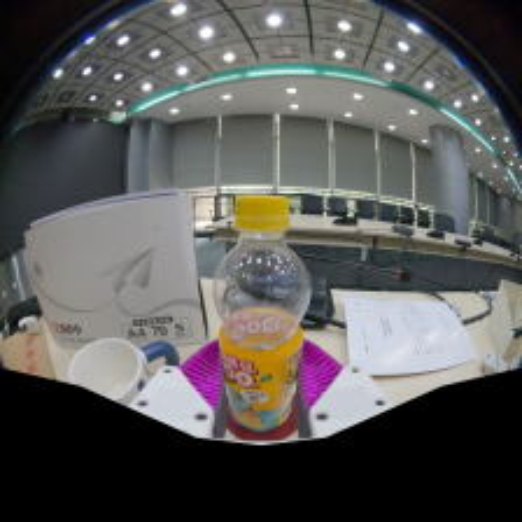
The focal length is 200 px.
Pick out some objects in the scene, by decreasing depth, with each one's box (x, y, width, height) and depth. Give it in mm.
1. black office chair: [417, 210, 14, 18]; 4519 mm
2. black office chair: [398, 207, 17, 19]; 4466 mm
3. black office chair: [326, 196, 21, 21]; 4442 mm
4. black office chair: [380, 203, 18, 21]; 4325 mm
5. black office chair: [357, 200, 18, 19]; 4273 mm
6. black office chair: [301, 193, 23, 21]; 4253 mm
7. black desk microphone: [392, 224, 23, 14]; 1296 mm

